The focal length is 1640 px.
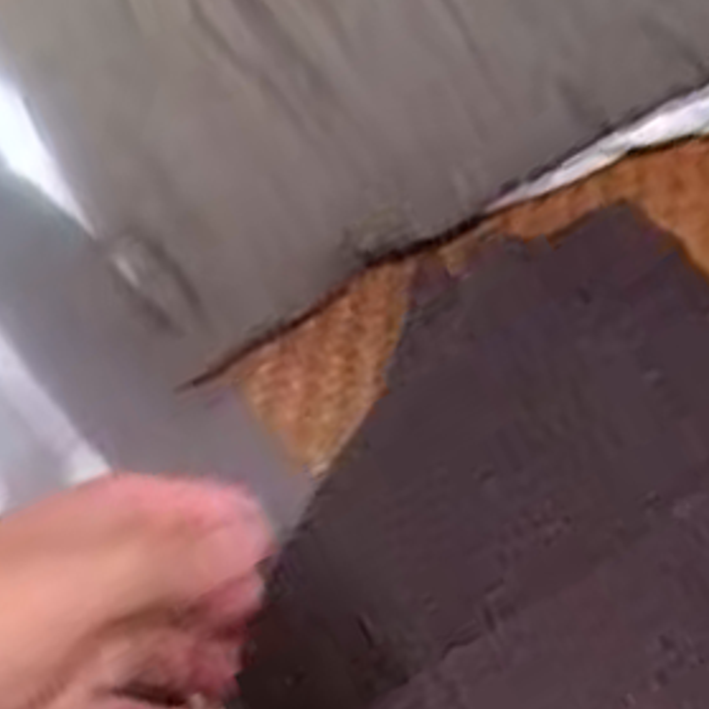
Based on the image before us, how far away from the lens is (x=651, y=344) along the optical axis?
1.596ft

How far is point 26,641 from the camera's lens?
0.376 m

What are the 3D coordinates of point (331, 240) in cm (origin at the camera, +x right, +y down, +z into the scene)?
(-0.7, -3.4, 49.2)

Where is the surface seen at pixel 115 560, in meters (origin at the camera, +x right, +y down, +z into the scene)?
(-0.057, 0.049, 0.395)

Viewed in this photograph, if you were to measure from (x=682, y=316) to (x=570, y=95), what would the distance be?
76 mm

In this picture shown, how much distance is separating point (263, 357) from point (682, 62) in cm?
16.3

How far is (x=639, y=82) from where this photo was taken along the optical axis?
1.692 feet

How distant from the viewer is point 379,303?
0.514 meters

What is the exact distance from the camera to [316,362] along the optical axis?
19.80 inches

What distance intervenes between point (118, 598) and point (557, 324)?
0.552 feet

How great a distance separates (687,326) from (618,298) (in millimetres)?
22

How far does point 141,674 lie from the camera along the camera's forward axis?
1.497 feet

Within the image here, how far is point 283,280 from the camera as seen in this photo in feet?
1.614

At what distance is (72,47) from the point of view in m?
0.494

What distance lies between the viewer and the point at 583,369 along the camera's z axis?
48.3 centimetres

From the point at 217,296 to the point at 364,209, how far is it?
0.168 ft

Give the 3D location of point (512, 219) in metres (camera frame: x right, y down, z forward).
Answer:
(0.052, -0.045, 0.544)
